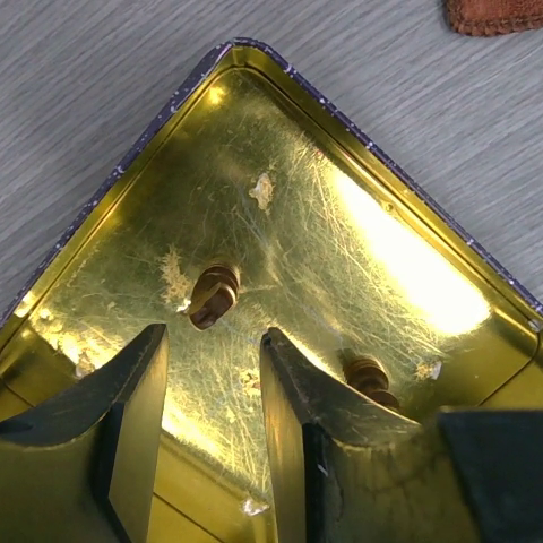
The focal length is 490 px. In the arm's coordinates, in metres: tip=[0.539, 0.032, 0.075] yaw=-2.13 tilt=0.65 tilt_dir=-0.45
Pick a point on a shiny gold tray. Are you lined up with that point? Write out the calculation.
Shiny gold tray: pixel (251, 187)
Going straight down, the gripper lands at: (214, 322)
Offset right in the image ~ 0.011 m
Offset up in the image ~ 0.042 m
Image right, in the arm's axes = (cos(yaw), sin(yaw)) = (cos(-2.13), sin(-2.13)) = (-0.531, -0.848)
Image up, in the arm's axes = (-sin(yaw), cos(yaw)) = (0.848, -0.531)
Move = offset right * image right + offset up * image up = 0.011 * (-0.531, -0.848) + 0.042 * (0.848, -0.531) = (0.030, -0.032) m
New position = tip + move = (0.539, 0.032) + (0.030, -0.032) = (0.569, 0.000) m
Distance to move = sqrt(0.030**2 + (-0.032)**2) = 0.044 m
Lined up (within 0.02 m)? 0.044 >= 0.02, so no
